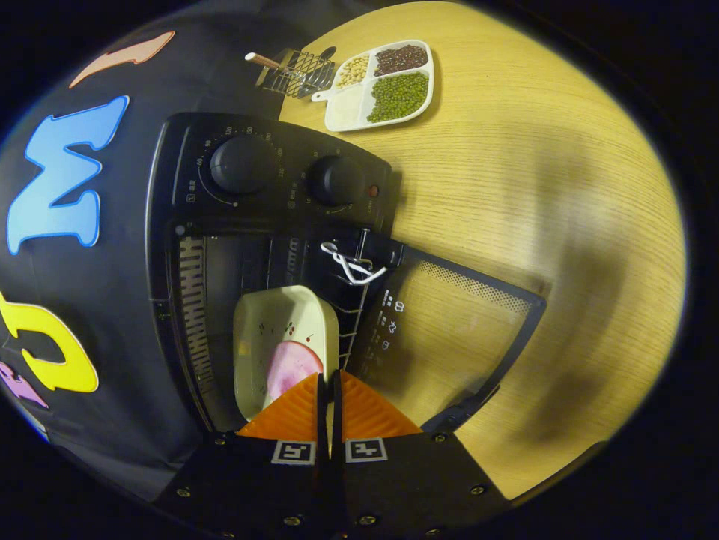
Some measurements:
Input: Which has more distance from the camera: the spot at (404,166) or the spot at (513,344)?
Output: the spot at (404,166)
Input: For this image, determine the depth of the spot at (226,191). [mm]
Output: 104 millimeters
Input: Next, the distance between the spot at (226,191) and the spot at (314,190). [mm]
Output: 55 millimeters
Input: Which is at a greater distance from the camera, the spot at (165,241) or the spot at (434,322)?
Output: the spot at (434,322)
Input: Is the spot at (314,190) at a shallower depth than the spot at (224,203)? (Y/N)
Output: N
